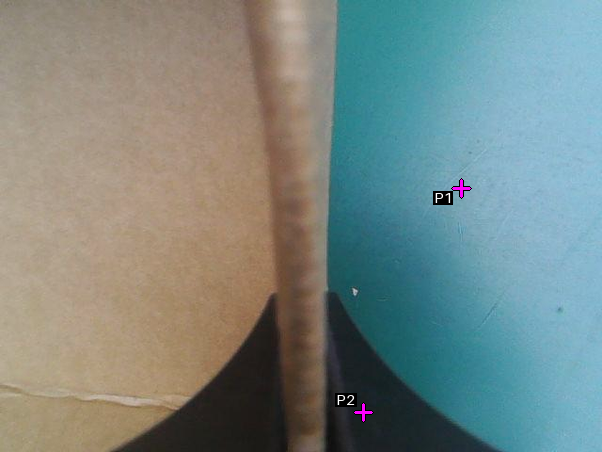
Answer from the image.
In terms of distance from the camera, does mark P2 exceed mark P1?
No
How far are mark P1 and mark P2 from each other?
28.1cm
